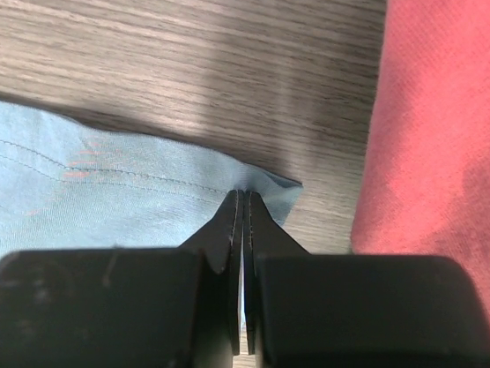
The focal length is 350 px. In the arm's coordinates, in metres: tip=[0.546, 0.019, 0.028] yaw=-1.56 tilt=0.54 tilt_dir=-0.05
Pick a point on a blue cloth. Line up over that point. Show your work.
Blue cloth: pixel (56, 183)
Going straight down, the gripper lands at: (244, 194)
Error right in the image ≈ -0.079 m
Error up in the image ≈ 0.007 m
Image right, in the arm's axes = (cos(yaw), sin(yaw)) = (cos(-1.56), sin(-1.56)) = (0.011, -1.000)
Image up, in the arm's axes = (-sin(yaw), cos(yaw)) = (1.000, 0.011)
Move = error right * image right + error up * image up = -0.079 * (0.011, -1.000) + 0.007 * (1.000, 0.011) = (0.006, 0.079) m
Goal = tip + move = (0.546, 0.019) + (0.006, 0.079) = (0.552, 0.098) m
Distance to move = sqrt(0.006^2 + 0.079^2) = 0.079 m
Lined up to begin with (within 0.02 m)? 0.079 >= 0.02, so no
